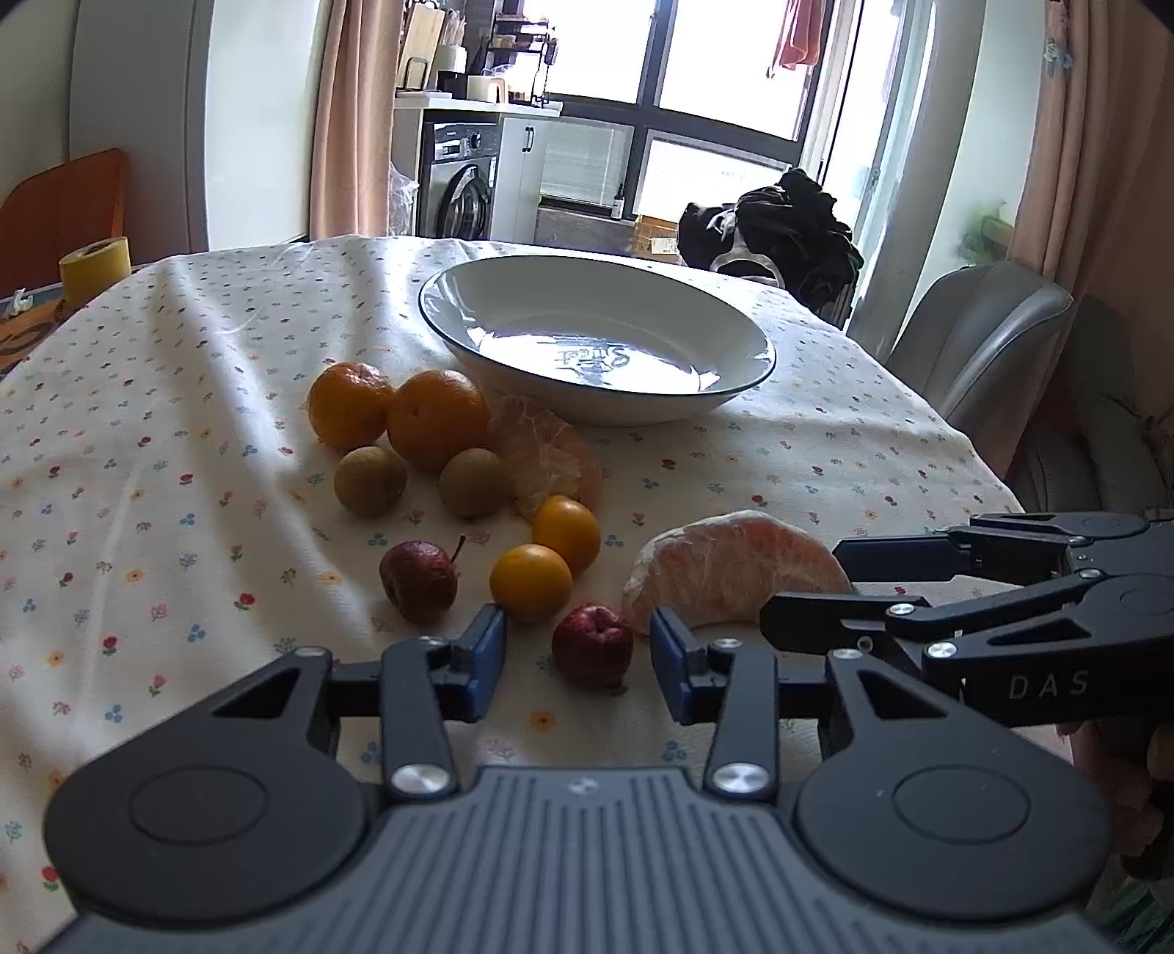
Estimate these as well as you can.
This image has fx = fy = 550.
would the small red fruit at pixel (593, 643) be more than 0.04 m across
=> no
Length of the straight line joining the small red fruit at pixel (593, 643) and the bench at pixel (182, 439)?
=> approx. 21.8 cm
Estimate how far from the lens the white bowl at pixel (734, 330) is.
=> approx. 33.5 cm
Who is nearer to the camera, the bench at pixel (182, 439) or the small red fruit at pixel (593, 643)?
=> the small red fruit
